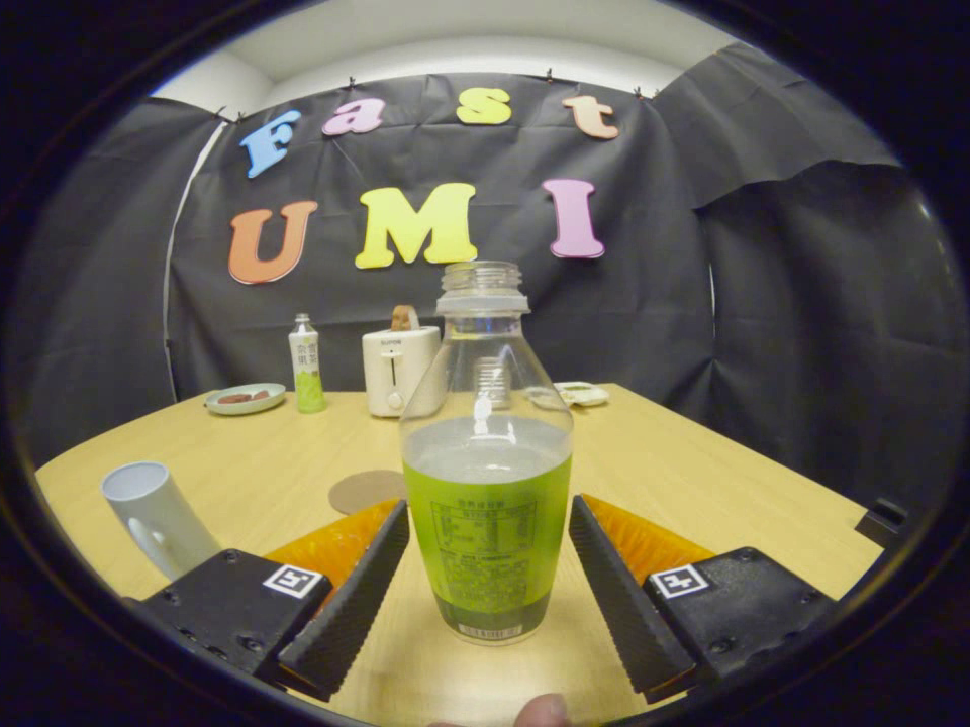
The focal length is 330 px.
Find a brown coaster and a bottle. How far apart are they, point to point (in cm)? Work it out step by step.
Brown coaster: at (376, 486), depth ≈ 32.3 cm
Bottle: at (488, 417), depth ≈ 11.4 cm
Difference across the image ≈ 18.2 cm
Depth difference = 32.3 - 11.4 = 20.9 cm
Total distance = √(difference across the image² + depth difference²) = √(18.2² + 20.9²) = 27.7 cm
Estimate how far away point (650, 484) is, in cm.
31.0
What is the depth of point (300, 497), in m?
0.276
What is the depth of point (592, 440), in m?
0.449
